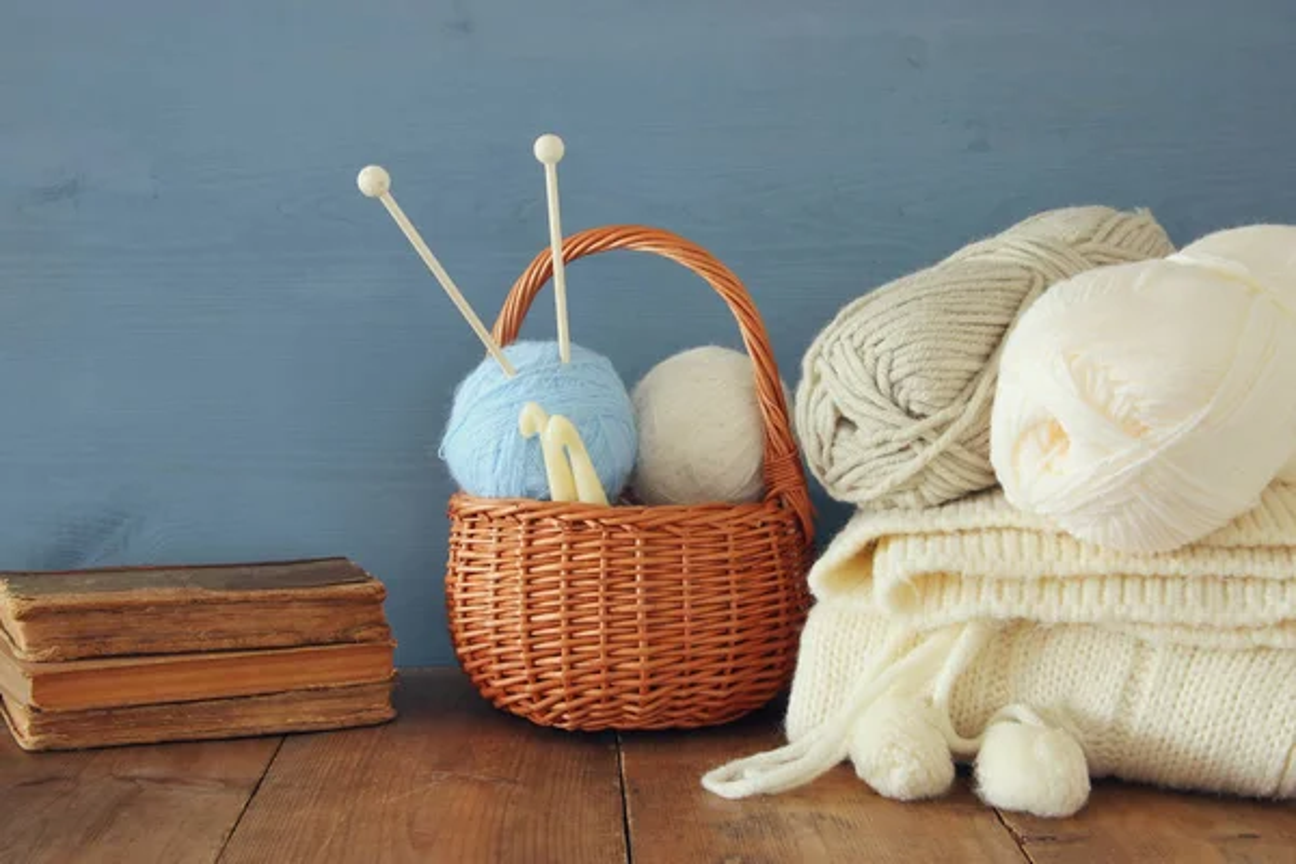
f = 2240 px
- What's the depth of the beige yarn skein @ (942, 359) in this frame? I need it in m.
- approximately 1.043 meters
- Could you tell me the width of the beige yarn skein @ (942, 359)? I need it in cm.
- approximately 10.5 centimeters
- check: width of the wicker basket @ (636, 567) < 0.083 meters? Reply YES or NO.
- NO
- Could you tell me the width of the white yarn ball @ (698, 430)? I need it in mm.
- approximately 80 millimeters
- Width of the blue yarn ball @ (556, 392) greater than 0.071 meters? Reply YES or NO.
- YES
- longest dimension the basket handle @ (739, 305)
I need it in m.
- approximately 0.185 meters
